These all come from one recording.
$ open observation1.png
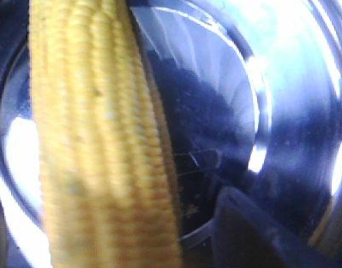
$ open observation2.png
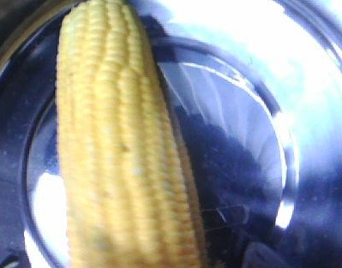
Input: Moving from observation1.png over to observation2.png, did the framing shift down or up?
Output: up
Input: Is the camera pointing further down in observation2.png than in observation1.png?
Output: no
